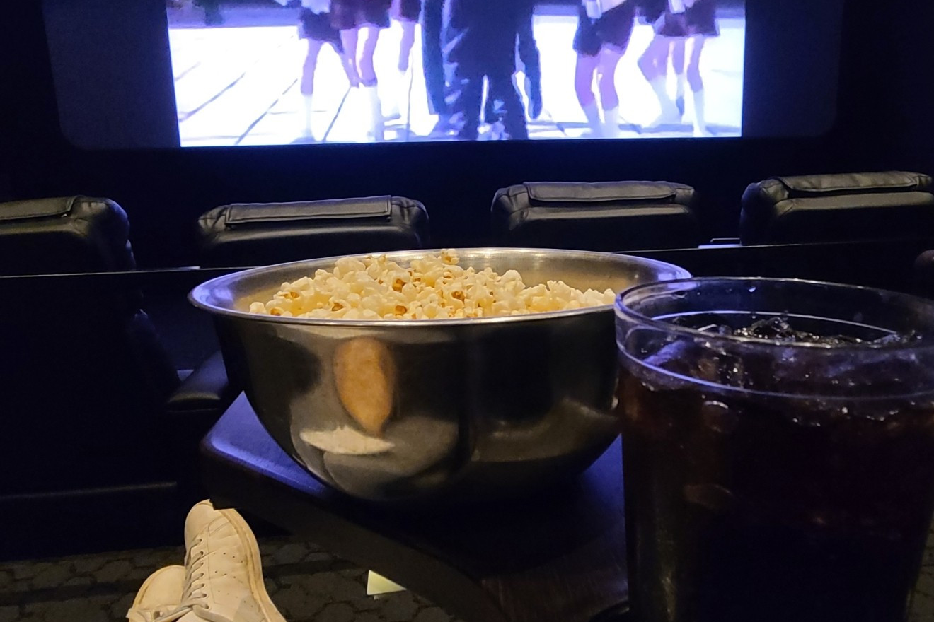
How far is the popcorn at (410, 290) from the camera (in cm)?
68.0
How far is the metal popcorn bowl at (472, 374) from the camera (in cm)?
56.2
